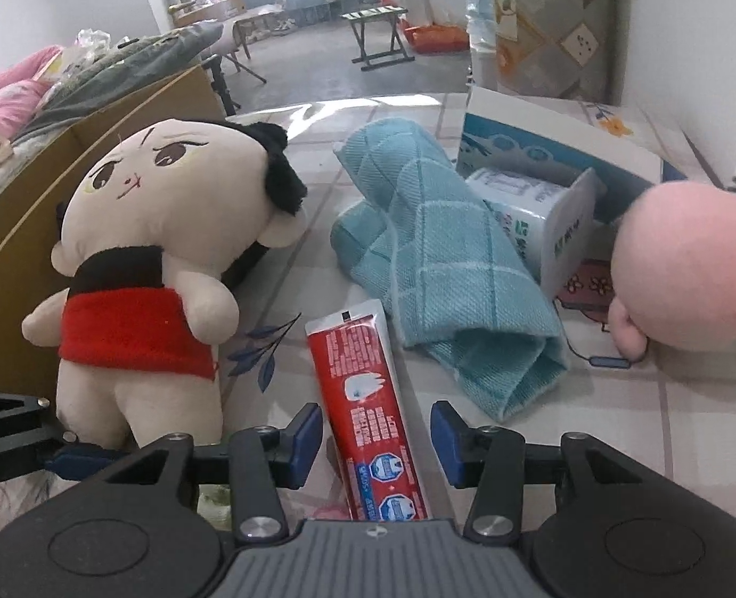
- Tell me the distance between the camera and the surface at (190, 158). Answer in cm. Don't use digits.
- Eighteen centimetres
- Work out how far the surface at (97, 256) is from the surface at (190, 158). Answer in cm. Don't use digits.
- Seven centimetres
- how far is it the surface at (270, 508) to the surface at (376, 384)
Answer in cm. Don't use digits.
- Ten centimetres
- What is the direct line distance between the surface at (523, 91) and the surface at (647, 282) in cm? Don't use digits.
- Fifty-six centimetres
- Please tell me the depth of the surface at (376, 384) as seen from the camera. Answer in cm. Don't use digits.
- Fifteen centimetres
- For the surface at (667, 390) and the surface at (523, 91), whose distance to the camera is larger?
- The surface at (523, 91)
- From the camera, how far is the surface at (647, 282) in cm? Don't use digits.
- Thirteen centimetres
